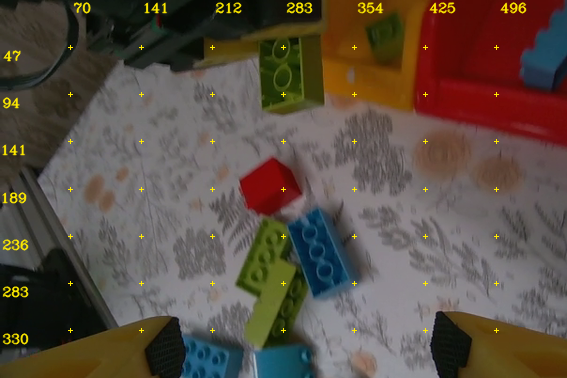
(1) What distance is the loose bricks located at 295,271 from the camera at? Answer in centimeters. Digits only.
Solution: 27
